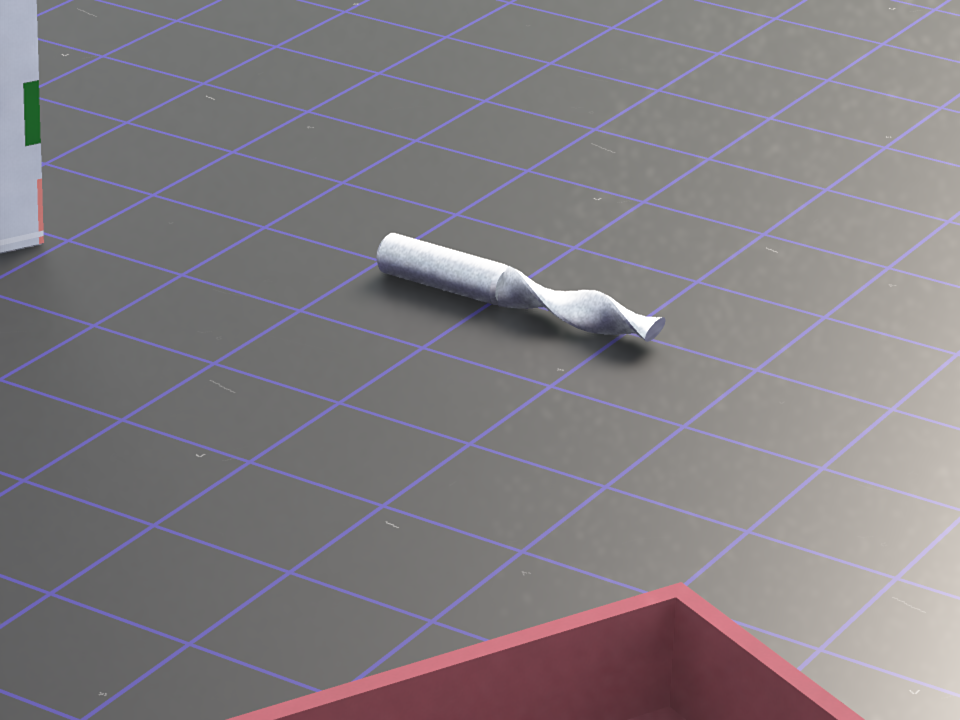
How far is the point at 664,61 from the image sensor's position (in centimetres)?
118.4

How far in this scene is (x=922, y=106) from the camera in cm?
115.3

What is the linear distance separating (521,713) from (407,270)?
0.256 metres

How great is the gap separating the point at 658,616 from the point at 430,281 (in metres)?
0.239

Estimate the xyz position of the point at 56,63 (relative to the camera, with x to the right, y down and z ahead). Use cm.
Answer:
(-14.2, -9.9, 116.6)

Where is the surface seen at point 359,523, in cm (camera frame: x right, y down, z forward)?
(-3.1, 4.2, 88.6)

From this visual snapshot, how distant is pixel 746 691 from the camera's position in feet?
2.546

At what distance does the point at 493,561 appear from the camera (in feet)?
2.856

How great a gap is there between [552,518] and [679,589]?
100 millimetres

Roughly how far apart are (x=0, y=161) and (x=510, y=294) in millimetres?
154

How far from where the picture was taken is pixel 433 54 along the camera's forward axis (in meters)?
1.183

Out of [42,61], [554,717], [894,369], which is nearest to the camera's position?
[554,717]

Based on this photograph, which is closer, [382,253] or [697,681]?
[697,681]

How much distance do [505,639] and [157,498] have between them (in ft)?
0.501

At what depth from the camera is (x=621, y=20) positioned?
1.218 m

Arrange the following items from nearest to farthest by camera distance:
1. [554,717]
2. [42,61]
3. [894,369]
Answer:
[554,717] < [894,369] < [42,61]

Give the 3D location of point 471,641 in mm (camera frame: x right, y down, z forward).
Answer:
(-2, 68, 835)

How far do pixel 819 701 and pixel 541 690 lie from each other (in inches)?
2.59

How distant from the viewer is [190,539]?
876 mm

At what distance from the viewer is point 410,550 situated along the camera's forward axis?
0.874m

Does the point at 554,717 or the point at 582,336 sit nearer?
the point at 554,717

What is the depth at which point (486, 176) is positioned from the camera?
3.576 feet
